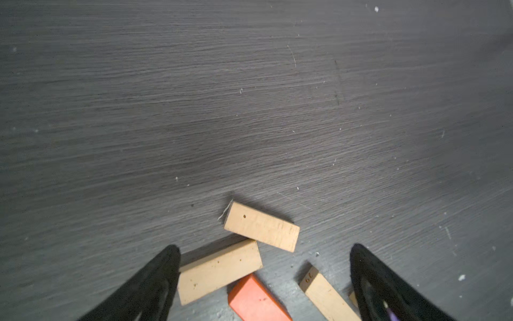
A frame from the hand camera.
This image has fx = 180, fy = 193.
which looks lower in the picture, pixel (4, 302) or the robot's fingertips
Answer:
Pixel (4, 302) is lower in the picture.
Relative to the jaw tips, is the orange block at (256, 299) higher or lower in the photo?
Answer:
In the photo, the orange block at (256, 299) appears lower than the jaw tips.
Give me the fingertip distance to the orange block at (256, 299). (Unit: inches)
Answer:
About 4.2 inches straight-line.
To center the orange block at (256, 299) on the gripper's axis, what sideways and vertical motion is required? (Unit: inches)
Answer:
Move 0.2 inches to the left and 4.0 inches down.
